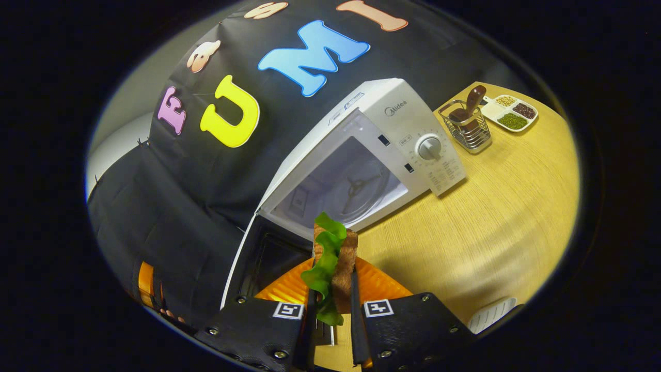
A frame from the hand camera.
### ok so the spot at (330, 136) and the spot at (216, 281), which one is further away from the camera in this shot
spot at (216, 281)

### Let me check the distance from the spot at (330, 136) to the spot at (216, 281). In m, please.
1.217

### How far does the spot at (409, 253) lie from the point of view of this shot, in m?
0.258

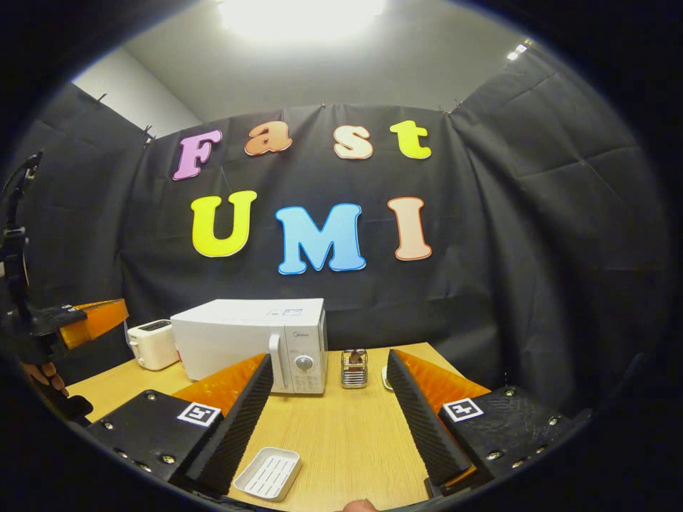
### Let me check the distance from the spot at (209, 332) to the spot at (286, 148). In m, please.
0.934

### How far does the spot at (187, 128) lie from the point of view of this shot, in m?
0.935

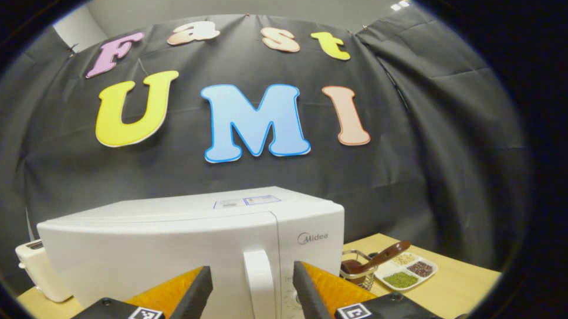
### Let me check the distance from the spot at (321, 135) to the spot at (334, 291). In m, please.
0.663

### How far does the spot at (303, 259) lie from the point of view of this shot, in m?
0.175

